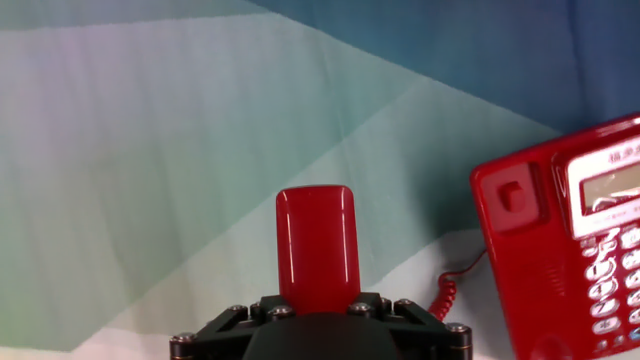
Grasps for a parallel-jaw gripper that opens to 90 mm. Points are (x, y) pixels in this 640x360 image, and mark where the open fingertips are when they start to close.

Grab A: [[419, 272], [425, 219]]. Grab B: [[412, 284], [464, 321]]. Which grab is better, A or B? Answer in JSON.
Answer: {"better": "B", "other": "misses"}

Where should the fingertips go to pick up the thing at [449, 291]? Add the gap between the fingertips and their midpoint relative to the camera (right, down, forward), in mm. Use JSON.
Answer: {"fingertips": [[425, 287], [460, 303]], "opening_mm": 36, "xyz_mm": [108, 98, 407]}

